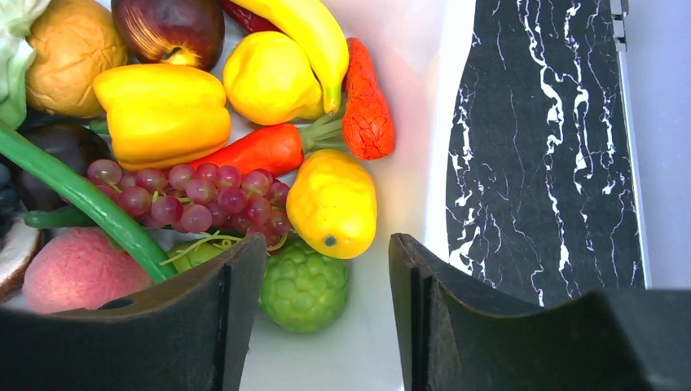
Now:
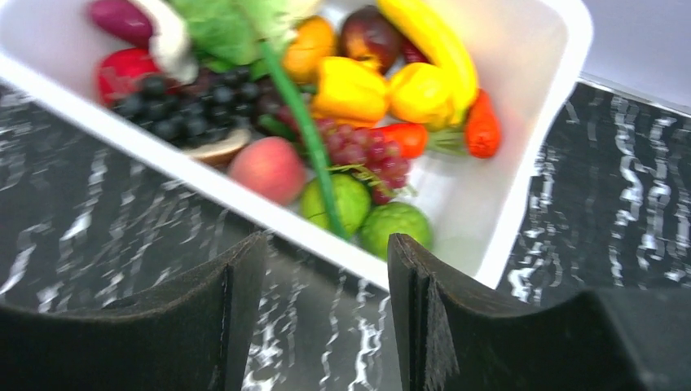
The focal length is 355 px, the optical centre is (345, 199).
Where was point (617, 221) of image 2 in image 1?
[548, 151]
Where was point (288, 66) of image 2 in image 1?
[50, 103]
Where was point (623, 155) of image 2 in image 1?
[541, 68]
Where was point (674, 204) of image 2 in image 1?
[598, 108]
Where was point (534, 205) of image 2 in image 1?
[458, 166]
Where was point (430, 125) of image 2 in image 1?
[301, 117]
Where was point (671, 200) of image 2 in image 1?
[592, 105]
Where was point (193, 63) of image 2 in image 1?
out of view
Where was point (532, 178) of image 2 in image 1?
[450, 133]
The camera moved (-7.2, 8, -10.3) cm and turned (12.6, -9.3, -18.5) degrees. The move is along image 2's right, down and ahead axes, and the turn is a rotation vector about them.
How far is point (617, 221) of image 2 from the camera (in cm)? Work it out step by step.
Same point in image 1: (548, 151)
Lens distortion: small
Without the rotation = (548, 151) rotated by (-12.6, 9.3, 18.5) degrees = (629, 313)
Disparity in y = 313 - 221 = 92 px
Pixels from centre = 313 - 199 = 114 px
Depth = (focal length * move down - pixels from centre * move ahead) / disparity = (355 * 8 - 114 * (-10.3)) / 92 = (2840 - (-1174.2)) / 92 = 4014.2 / 92 = 43.6 cm
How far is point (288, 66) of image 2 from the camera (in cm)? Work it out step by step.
Same point in image 1: (50, 103)
Lens distortion: small
Without the rotation = (50, 103) rotated by (-12.6, 9.3, 18.5) degrees = (174, 121)
Disparity in x = 174 - 288 = -114 px
Pixels from centre = 174 - 345 = -171 px
Depth = (focal length * move right - pixels from centre * move ahead) / disparity = (355 * (-7.2) - (-171) * (-10.3)) / (-114) = (-2556 - 1761.3) / (-114) = -4317.3 / (-114) = 37.9 cm
